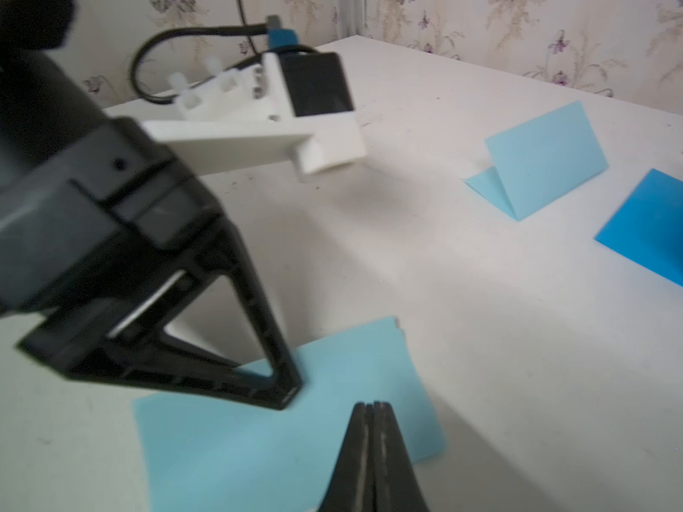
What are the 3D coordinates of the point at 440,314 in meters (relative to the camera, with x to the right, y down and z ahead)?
(0.057, 0.031, 0.161)

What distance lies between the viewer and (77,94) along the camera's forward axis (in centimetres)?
10.1

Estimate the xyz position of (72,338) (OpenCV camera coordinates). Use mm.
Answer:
(-80, 23, 93)

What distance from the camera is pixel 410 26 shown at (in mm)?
523

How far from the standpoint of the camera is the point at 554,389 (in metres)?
0.129

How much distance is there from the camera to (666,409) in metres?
0.118

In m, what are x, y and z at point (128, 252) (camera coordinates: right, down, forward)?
(-0.062, -0.001, 0.091)

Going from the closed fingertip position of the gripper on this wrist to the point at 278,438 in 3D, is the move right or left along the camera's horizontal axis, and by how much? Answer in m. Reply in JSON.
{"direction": "left", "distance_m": 0.036}

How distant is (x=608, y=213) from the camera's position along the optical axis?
7.80 inches

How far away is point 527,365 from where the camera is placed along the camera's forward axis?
0.452ft

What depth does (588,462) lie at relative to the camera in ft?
0.362

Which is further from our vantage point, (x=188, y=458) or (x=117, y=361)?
(x=188, y=458)

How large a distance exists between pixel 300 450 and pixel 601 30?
0.525m

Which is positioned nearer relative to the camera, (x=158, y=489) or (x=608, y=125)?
(x=158, y=489)

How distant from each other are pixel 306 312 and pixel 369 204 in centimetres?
10.2

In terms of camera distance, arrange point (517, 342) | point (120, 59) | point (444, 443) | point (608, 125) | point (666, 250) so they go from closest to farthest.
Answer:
point (444, 443), point (517, 342), point (666, 250), point (608, 125), point (120, 59)

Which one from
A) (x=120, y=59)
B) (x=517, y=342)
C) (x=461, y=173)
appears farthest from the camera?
(x=120, y=59)

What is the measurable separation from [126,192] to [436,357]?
0.140m

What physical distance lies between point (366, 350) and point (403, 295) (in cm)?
4.1

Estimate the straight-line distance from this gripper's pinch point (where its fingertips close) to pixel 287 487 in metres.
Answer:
0.054

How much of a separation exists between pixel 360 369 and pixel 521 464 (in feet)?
0.252

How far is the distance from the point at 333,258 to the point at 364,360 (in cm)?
7.2

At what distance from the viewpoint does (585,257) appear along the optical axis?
175 mm

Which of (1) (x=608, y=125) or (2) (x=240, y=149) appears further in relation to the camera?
(1) (x=608, y=125)

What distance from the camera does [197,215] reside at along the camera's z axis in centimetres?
8.6

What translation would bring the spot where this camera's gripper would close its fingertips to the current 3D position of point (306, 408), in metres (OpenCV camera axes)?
(-0.025, 0.016, 0.041)

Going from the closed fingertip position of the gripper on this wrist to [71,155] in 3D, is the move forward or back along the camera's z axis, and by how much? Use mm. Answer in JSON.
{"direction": "back", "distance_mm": 21}
